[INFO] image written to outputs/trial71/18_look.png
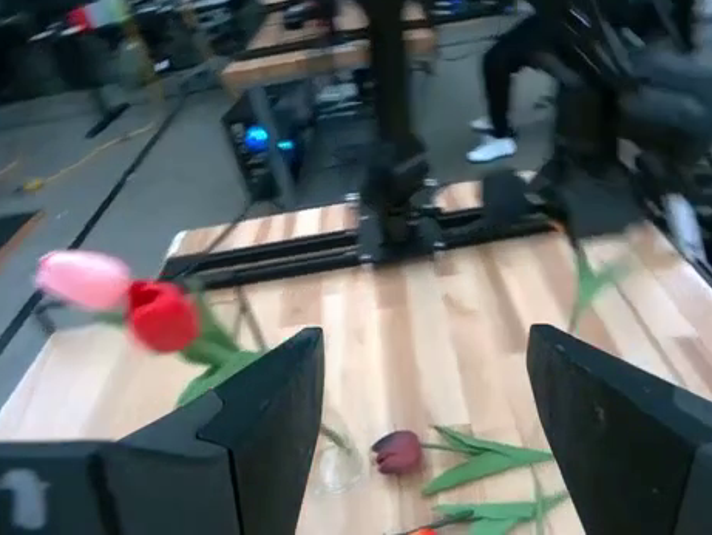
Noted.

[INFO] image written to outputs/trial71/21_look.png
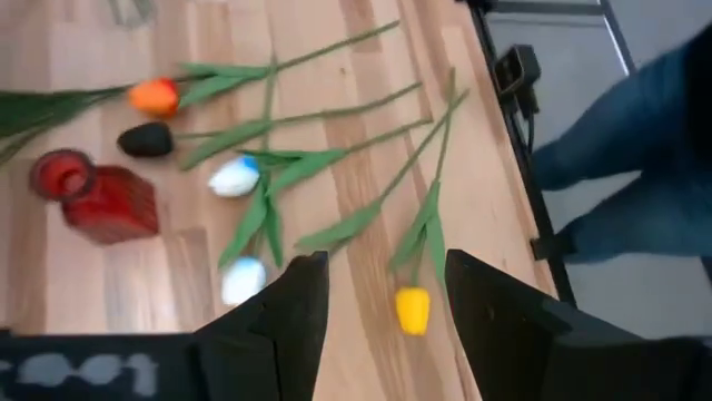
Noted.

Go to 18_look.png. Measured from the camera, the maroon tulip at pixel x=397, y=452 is 463 millimeters away.
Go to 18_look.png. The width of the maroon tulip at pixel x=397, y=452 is 49 millimeters.
